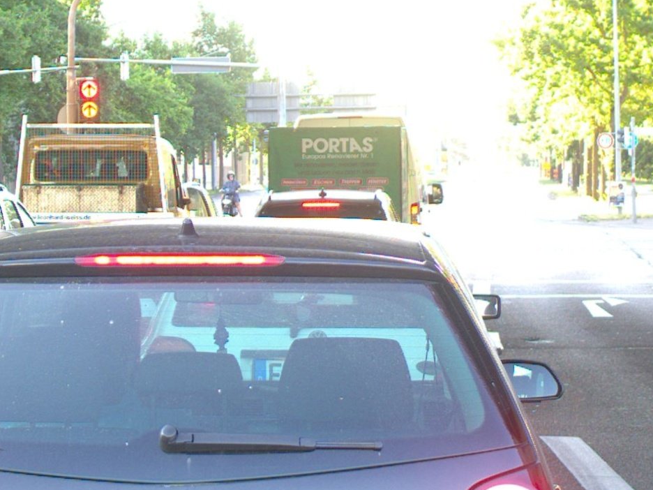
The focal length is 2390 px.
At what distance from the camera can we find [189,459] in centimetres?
441

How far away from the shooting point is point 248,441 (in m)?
4.36

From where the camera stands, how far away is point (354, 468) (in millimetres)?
4402

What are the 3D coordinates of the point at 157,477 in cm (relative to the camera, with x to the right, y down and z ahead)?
(-31, 42, 432)

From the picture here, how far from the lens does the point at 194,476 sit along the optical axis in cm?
432

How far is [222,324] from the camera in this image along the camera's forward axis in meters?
4.63

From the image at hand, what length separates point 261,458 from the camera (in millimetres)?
4426

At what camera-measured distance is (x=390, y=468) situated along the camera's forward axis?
4444mm

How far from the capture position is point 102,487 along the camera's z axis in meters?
4.33

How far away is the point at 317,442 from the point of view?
4491 millimetres
